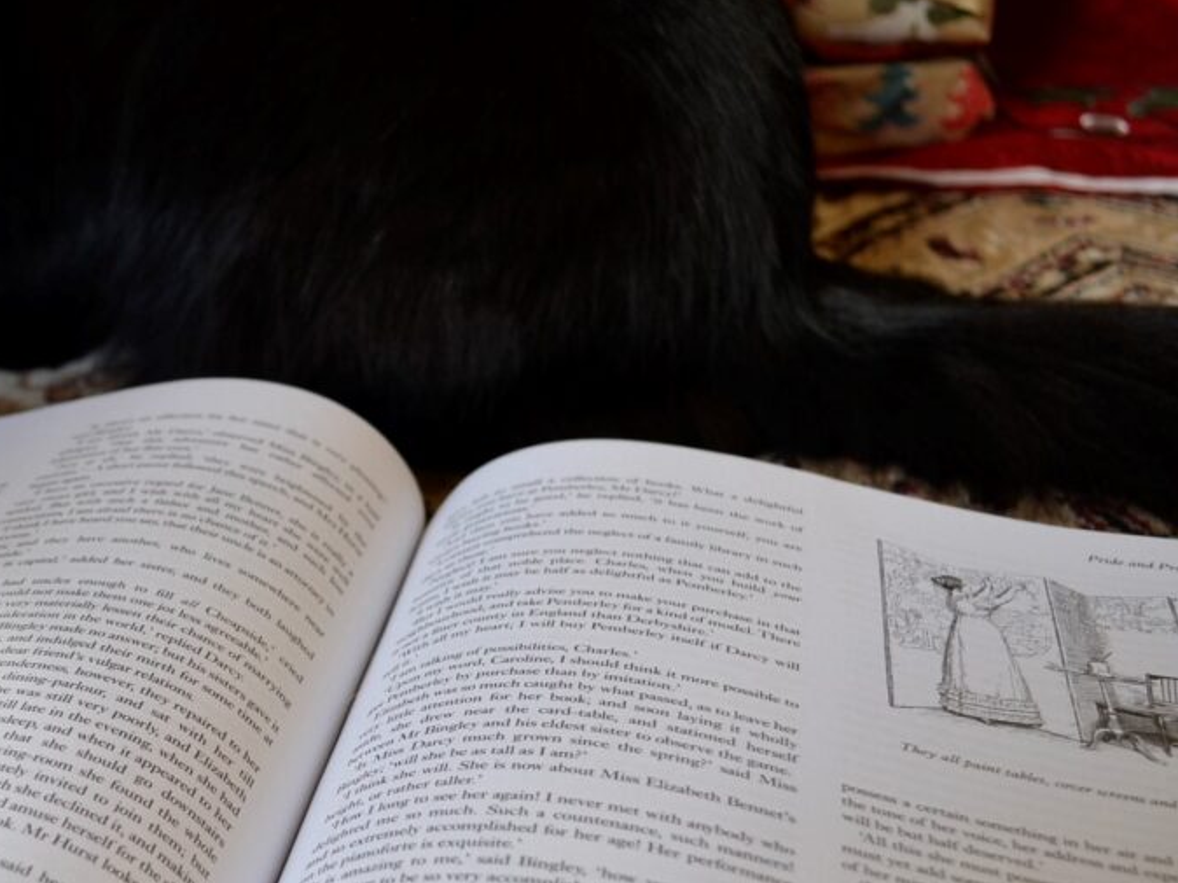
[request] From the camera, how far is the wrapped gift near (895, 104), in centimeters? A rough figure will do.
[reply] 64 centimetres.
